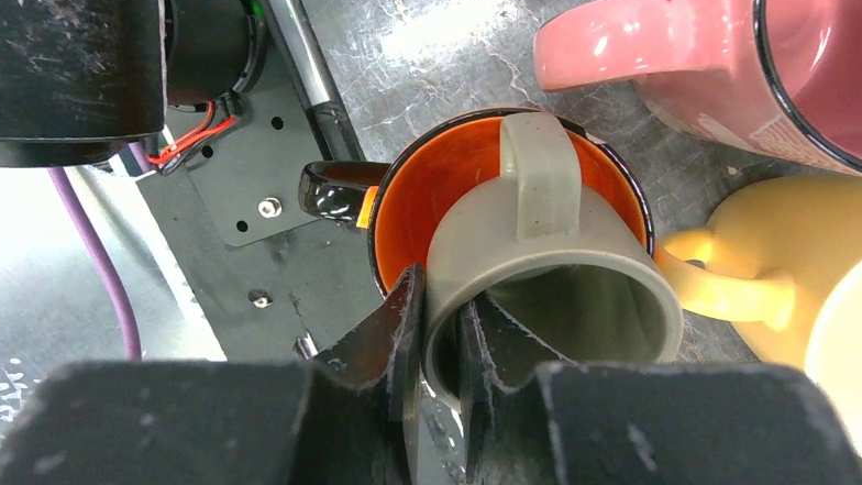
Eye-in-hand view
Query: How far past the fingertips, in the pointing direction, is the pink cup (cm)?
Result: 1.0 centimeters
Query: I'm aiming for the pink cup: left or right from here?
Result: right
